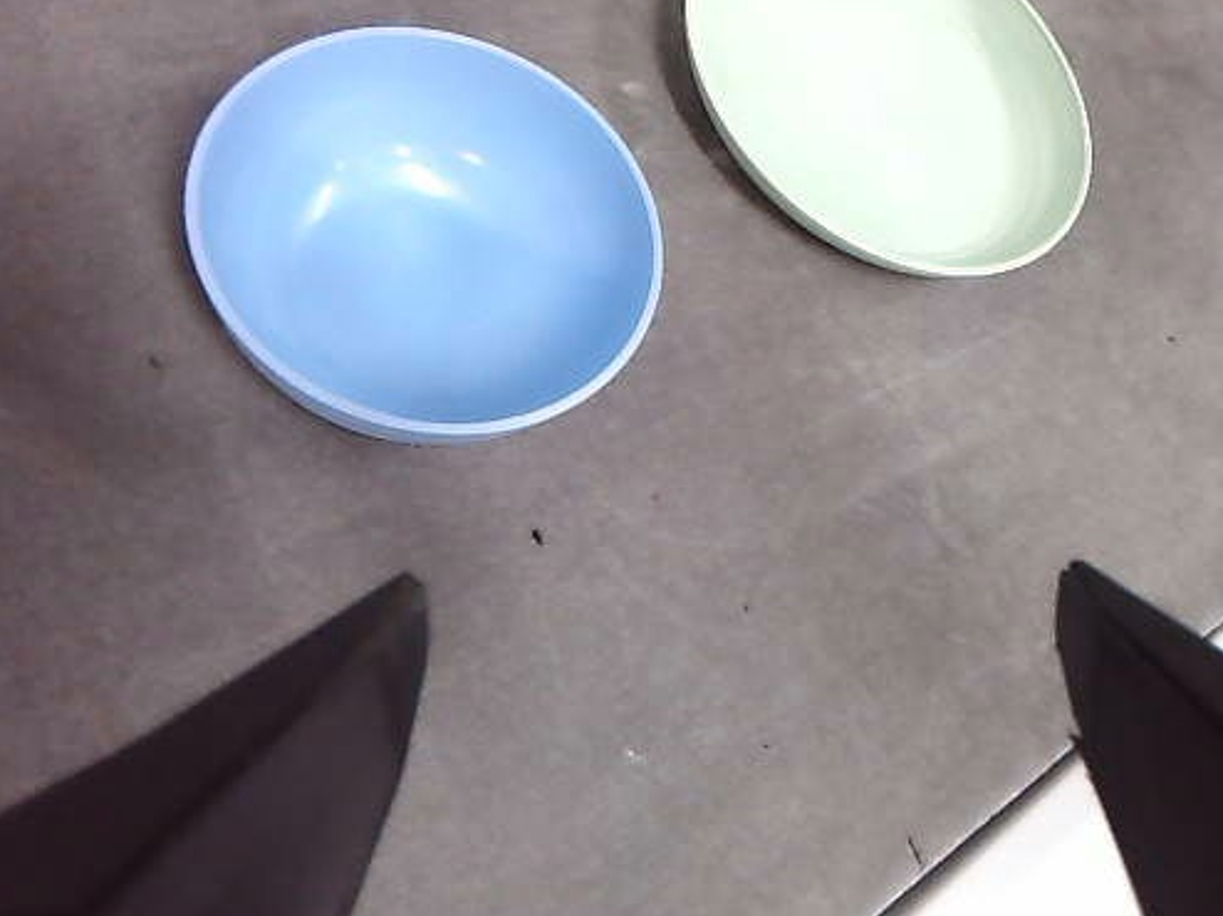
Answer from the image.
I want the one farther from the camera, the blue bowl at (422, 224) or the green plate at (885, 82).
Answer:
The green plate.
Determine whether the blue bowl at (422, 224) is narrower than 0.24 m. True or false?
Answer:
True.
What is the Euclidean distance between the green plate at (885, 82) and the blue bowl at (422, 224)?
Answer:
231 mm.
